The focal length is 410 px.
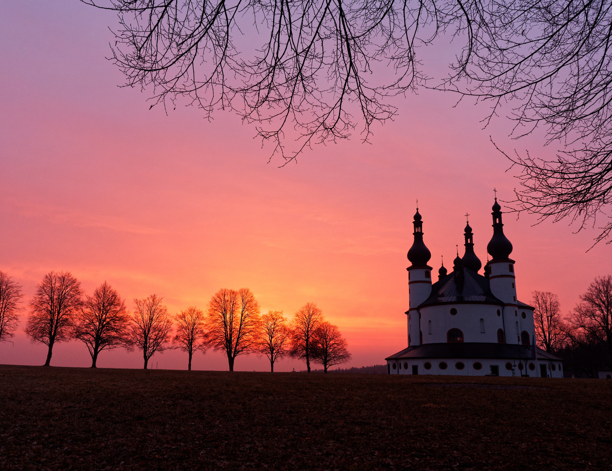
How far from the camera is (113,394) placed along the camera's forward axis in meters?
15.2

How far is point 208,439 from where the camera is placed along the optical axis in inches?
392

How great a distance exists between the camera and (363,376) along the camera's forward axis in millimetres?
31984

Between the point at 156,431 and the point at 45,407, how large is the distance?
451cm

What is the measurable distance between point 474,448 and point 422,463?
1.62m

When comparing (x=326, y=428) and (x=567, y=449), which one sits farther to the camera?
(x=326, y=428)

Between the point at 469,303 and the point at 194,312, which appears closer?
the point at 469,303

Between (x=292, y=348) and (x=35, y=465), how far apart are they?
6485 centimetres

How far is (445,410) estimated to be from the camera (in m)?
13.1

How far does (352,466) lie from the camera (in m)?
8.18

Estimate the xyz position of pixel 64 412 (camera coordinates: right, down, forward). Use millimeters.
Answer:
(-7088, 5202, 12055)

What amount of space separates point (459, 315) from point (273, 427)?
48.3 meters

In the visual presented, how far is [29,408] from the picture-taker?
12266 mm

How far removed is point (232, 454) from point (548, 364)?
55956mm

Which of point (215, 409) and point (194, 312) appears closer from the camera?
point (215, 409)

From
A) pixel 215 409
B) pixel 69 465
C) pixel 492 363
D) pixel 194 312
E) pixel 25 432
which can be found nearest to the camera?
pixel 69 465

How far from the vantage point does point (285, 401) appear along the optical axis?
14.8 m

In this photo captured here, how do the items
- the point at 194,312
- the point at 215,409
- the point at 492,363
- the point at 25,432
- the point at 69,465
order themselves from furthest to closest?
the point at 194,312 > the point at 492,363 > the point at 215,409 > the point at 25,432 > the point at 69,465

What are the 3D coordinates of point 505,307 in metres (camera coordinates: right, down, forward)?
(27.25, 9.82, 56.09)

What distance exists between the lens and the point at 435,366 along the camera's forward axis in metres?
51.5

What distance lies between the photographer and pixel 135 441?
382 inches

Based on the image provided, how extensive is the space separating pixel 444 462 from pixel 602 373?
80.0 meters

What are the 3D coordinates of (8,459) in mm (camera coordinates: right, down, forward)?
(-6082, 4590, 8398)
